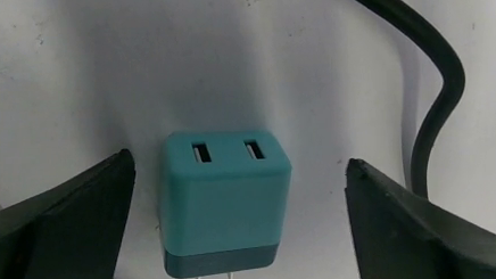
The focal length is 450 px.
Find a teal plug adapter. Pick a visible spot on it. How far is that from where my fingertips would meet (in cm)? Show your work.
Where the fingertips would meet: pixel (238, 165), depth ≈ 14.9 cm
Teal plug adapter: pixel (226, 200), depth ≈ 13.9 cm
Ahead = object depth - fingertip depth = 13.9 - 14.9 = -1.0 cm
Right of the fingertips ≈ -0.3 cm
Down from the fingertips ≈ 1.0 cm
Straight-line distance = √(ahead² + right² + down²) = √((-1.0)² + (-0.3)² + 1.0²) = 1.4 cm
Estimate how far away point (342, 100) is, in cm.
16.5
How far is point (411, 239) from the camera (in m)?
0.09
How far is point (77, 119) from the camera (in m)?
0.14
